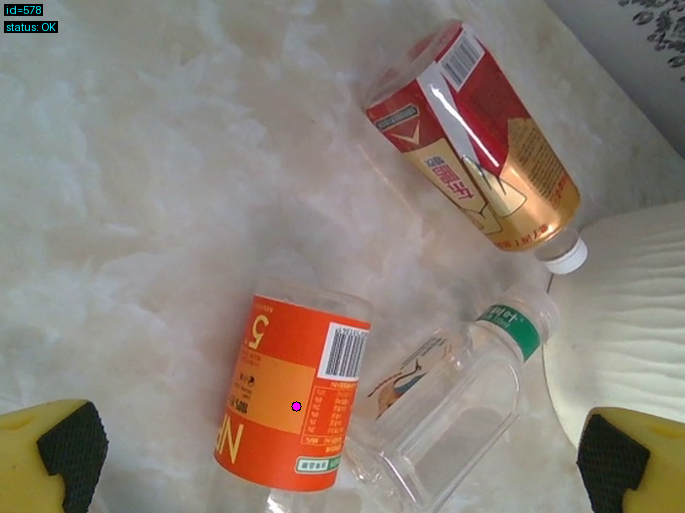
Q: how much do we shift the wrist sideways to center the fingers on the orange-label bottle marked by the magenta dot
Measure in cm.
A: left by 1.8 centimeters
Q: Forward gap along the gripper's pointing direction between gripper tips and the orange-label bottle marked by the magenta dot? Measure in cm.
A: ~8.5 centimeters
